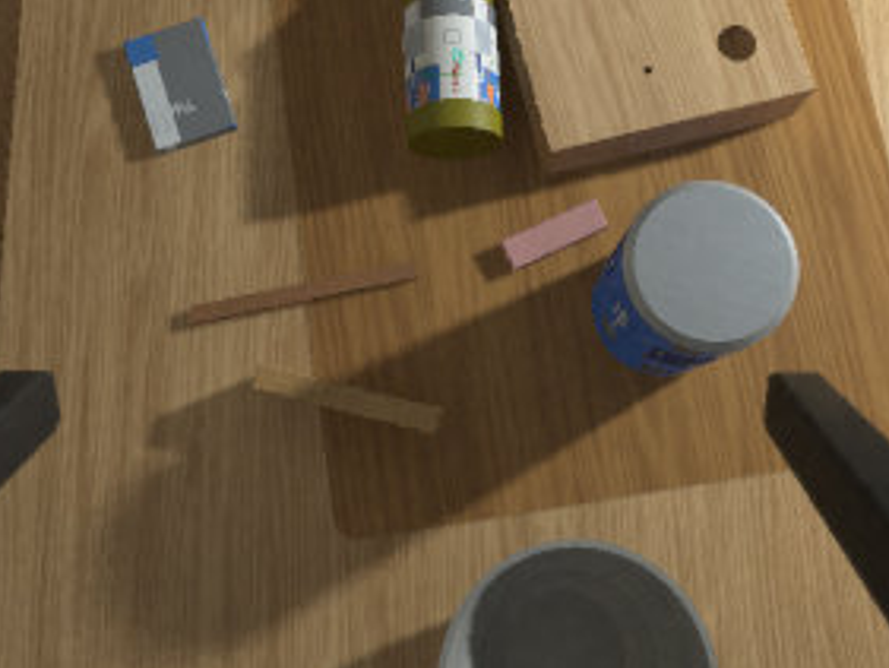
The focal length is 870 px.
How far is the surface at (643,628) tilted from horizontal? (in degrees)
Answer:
59 deg
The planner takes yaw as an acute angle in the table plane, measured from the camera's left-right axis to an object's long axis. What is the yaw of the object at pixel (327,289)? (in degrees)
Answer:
12 deg
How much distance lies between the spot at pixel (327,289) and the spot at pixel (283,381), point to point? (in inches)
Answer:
2 inches
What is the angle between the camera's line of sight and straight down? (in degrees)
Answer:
8 deg
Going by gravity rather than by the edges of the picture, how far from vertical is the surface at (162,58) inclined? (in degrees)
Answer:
90 deg
